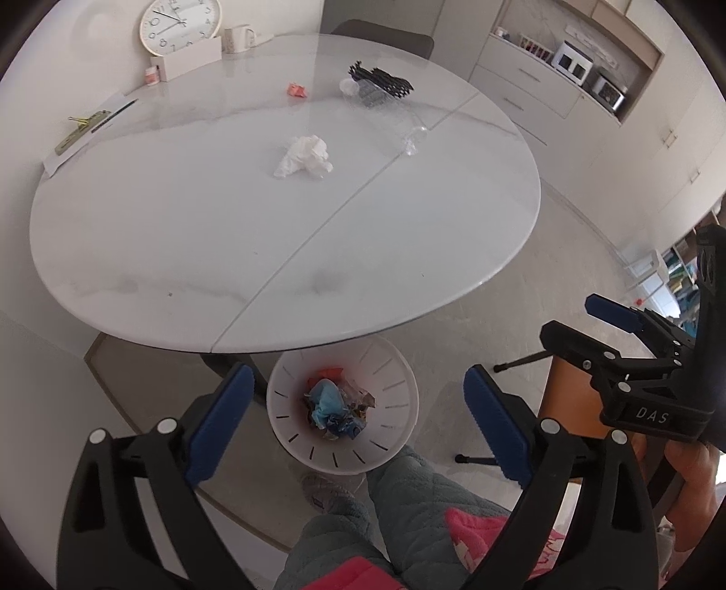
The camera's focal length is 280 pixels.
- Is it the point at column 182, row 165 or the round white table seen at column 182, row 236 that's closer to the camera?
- The round white table seen at column 182, row 236, it seems.
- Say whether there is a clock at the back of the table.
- Yes, there is.
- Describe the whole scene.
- A glossy white table with rounded edges holds a few scattered items, including a crumpled white tissue, a clipboard and a bundle of black objects with clear plastic. Below its near edge is a white bin with some colourful rubbish inside, next to a person's legs in grey-green quilted trousers. Black gripper parts with blue pads frame the view, and pale cabinets stand in the background.
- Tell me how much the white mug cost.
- Can't tell from the photo.
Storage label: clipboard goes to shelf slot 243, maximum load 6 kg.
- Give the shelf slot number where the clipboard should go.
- The clipboard should go to shelf slot 243.
